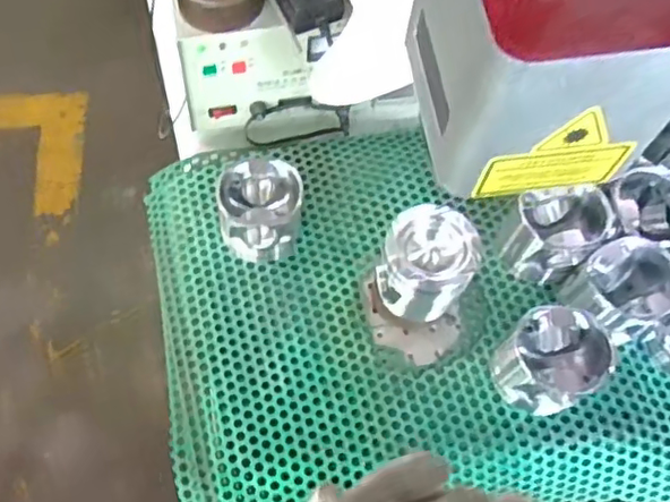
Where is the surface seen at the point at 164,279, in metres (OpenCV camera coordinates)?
(-0.173, 0.030, 0.660)

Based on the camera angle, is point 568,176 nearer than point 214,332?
Yes

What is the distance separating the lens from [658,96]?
12.46 inches

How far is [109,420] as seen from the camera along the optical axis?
4.100 ft

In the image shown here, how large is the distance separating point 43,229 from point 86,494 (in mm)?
625

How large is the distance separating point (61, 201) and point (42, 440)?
56.9 cm

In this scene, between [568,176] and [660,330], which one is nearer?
[568,176]

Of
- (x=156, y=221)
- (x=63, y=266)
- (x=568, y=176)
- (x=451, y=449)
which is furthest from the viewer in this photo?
(x=63, y=266)

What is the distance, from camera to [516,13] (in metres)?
0.292

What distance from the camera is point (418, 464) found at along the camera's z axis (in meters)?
0.289

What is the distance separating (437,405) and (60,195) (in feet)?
3.943

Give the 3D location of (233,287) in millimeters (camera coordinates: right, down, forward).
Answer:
(-100, 36, 643)

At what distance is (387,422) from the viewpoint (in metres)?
0.599

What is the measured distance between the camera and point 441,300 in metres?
0.622

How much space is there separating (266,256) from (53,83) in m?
1.793

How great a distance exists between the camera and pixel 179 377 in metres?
0.607

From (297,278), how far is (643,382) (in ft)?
1.067

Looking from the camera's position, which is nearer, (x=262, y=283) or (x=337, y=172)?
(x=262, y=283)

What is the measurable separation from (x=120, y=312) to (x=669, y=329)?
1061 millimetres

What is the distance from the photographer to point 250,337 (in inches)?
24.63

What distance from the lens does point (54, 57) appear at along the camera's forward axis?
2.113 meters

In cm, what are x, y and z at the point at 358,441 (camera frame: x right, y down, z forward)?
(1.9, 16.9, 58.9)

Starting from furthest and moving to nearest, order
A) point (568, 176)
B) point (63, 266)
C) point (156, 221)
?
point (63, 266) → point (156, 221) → point (568, 176)
